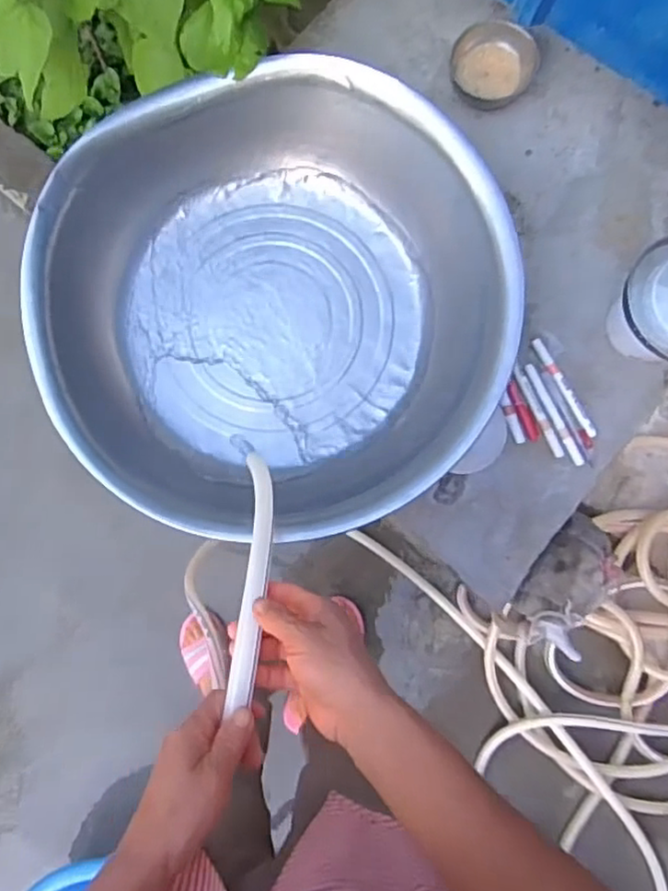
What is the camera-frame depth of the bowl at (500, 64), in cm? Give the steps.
Edges: (449, 63), (539, 63)
Real span across the line of sight ≈ 12.2 cm
Span in pixels = 539 − 449 = 90 px
Focal length ≈ 630 px
Depth = focal length × real span ÷ span in pixels = 630 × 12.2 ÷ 90 = 85.4 cm
